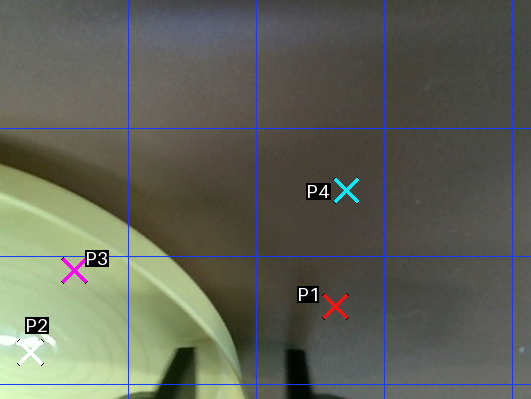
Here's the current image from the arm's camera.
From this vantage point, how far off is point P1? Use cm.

14.2 cm

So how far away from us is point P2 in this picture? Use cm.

16.8 cm

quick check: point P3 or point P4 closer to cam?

point P4

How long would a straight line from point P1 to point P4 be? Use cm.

4.4 cm

